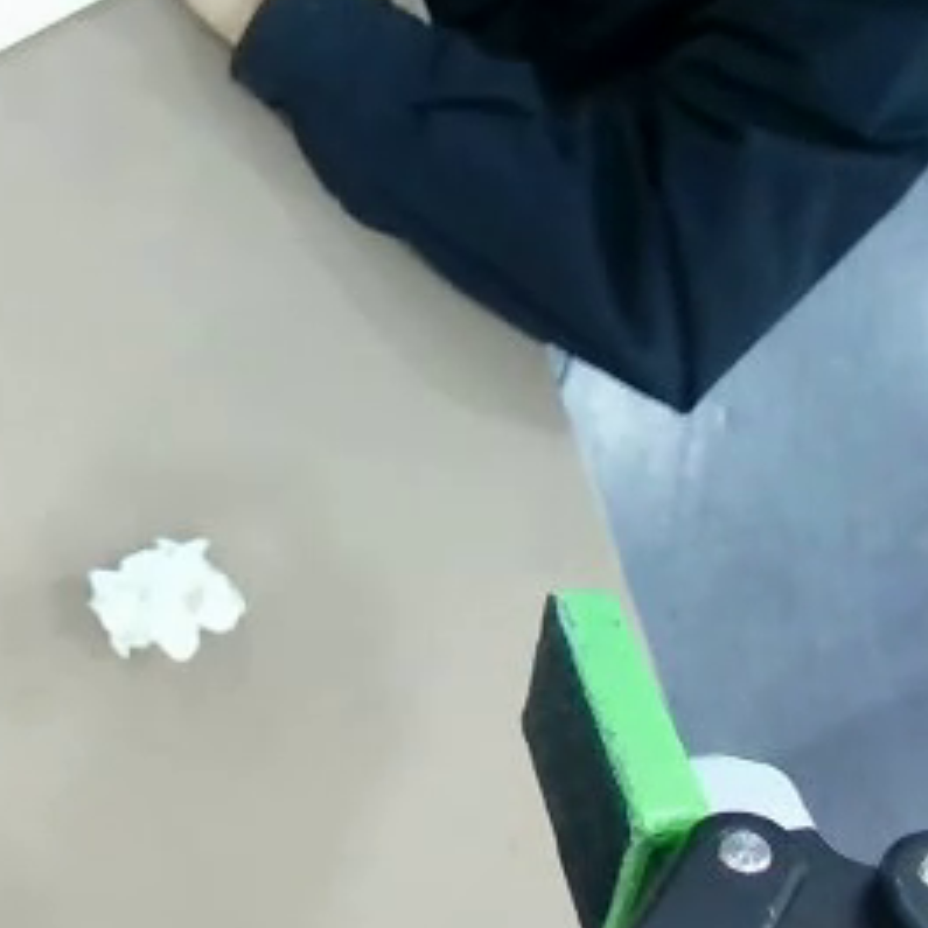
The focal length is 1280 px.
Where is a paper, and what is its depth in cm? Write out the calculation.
Location: (162, 600)
Endpoints: (110, 633), (215, 572)
Size in pixels = √((215 − 110)² + (633 − 572)²) = 121 px
Physical size ≈ 5.5 cm
Distance = focal length × physical size / size in pixels = 1280 × 5.5 / 121 = 58.2 cm
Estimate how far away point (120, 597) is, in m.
0.559
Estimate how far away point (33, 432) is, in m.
0.583
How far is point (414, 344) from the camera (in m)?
0.617
